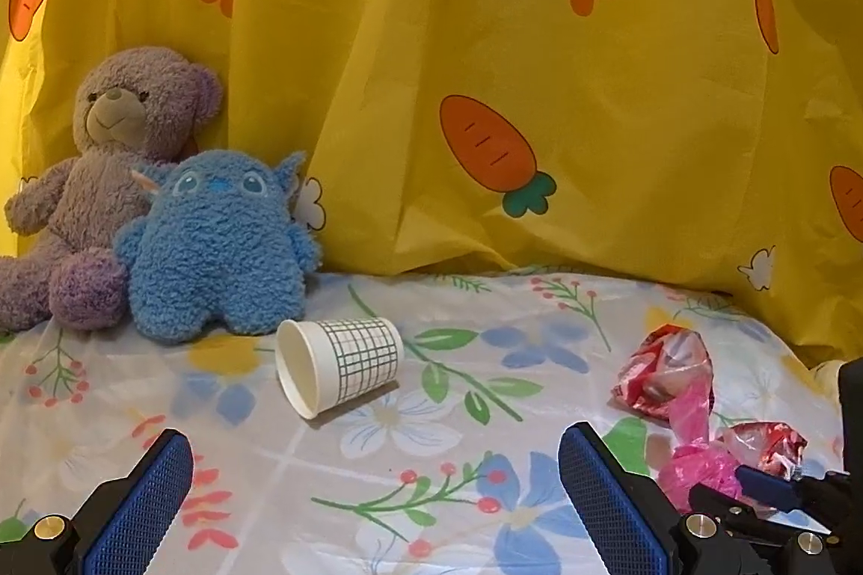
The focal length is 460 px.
Which direction, right or left, would you tug the purple teddy bear @ [142, 105] to get it farther from the middle of the image? left
Which would a lidar pulse from the camera bounce back from sooner: the purple teddy bear @ [142, 105] or the white paper cup @ [329, 362]? the white paper cup
Which side should I shove the purple teddy bear @ [142, 105] from, right or left, so it slides out of the frame across the more distant side edge? left
